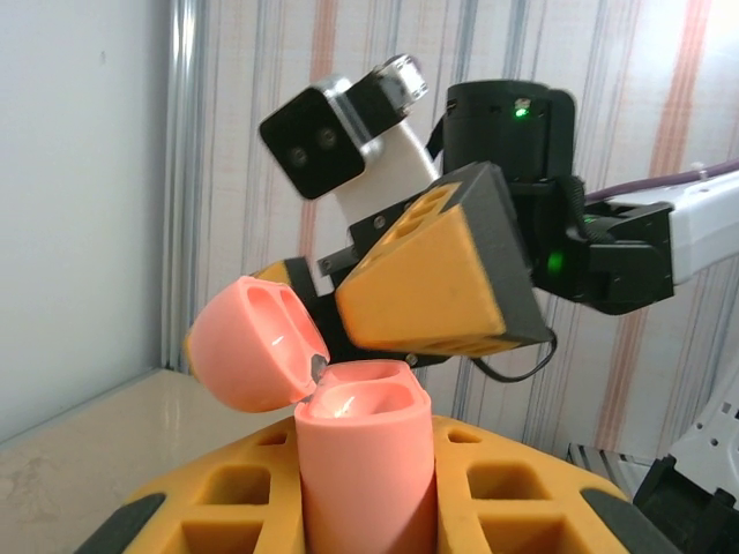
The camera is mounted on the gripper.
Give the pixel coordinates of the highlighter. No highlighter in view, so I can't say.
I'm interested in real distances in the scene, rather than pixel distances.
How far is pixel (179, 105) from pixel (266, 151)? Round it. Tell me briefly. Roughly 7 inches in a straight line.
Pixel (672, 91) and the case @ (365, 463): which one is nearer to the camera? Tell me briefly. That's the case @ (365, 463).
